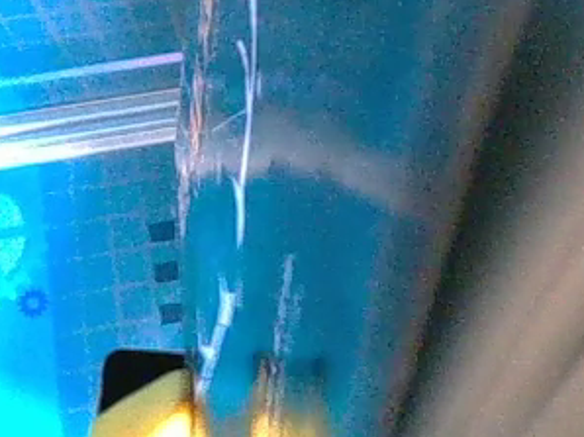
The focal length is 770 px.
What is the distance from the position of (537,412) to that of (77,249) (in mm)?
788

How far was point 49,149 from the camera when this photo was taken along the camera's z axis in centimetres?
81.5

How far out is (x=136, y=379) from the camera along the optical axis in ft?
0.892

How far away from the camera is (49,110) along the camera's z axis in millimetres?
807

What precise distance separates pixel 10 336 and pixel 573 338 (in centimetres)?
79.7

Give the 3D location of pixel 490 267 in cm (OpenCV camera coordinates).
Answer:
(1.3, 0.3, 4.8)

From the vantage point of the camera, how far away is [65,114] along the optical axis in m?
0.808

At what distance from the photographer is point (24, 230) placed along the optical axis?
80.7 centimetres

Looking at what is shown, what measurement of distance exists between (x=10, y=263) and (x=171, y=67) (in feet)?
0.851

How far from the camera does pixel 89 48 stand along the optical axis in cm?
71.8

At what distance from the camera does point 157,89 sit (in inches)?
31.62

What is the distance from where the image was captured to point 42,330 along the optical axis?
0.778 m

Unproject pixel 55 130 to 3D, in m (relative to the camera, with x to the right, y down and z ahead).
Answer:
(-0.244, -0.091, 0.810)

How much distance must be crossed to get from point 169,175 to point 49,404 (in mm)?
258

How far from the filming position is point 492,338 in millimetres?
47

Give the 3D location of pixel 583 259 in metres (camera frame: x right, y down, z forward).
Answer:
(0.017, 0.002, 0.043)

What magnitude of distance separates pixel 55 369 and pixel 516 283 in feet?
2.543
